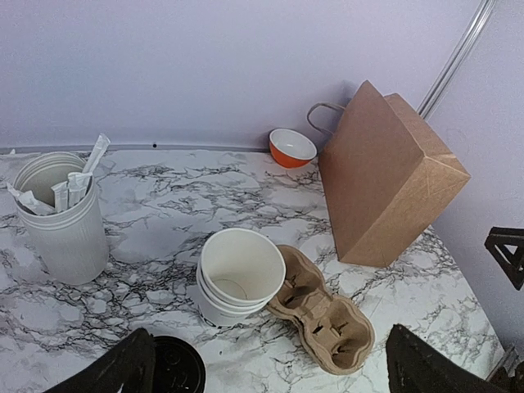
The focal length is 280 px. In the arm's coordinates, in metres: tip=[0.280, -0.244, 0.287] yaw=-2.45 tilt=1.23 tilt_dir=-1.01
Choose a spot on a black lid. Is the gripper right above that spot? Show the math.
Black lid: at (178, 366)
Where the gripper would land: below the image
Error right in the image ≈ -0.028 m
Error up in the image ≈ 0.029 m
Image right, in the arm's axes = (cos(yaw), sin(yaw)) = (cos(-2.45), sin(-2.45)) = (-0.770, -0.638)
Image up, in the arm's axes = (-sin(yaw), cos(yaw)) = (0.638, -0.770)
Move = error right × image right + error up × image up = -0.028 × (-0.770, -0.638) + 0.029 × (0.638, -0.770) = (0.040, -0.004) m
New position = tip + move = (0.280, -0.244) + (0.040, -0.004) = (0.320, -0.248) m
Length of the move = √(0.040² + (-0.004)²) = 0.040 m
Lined up (within 0.02 m)? 0.040 ≥ 0.02, so no
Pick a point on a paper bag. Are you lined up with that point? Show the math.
Paper bag: at (390, 173)
Where the gripper would land: below the image
Error right in the image ≈ 0.234 m
Error up in the image ≈ 0.287 m
Image right, in the arm's axes = (cos(yaw), sin(yaw)) = (cos(-2.45), sin(-2.45)) = (-0.770, -0.638)
Image up, in the arm's axes = (-sin(yaw), cos(yaw)) = (0.638, -0.770)
Move = error right × image right + error up × image up = 0.234 × (-0.770, -0.638) + 0.287 × (0.638, -0.770) = (0.003, -0.370) m
New position = tip + move = (0.280, -0.244) + (0.003, -0.370) = (0.283, -0.614) m
Length of the move = √(0.003² + (-0.370)²) = 0.370 m
Lined up (within 0.02 m)? 0.370 ≥ 0.02, so no
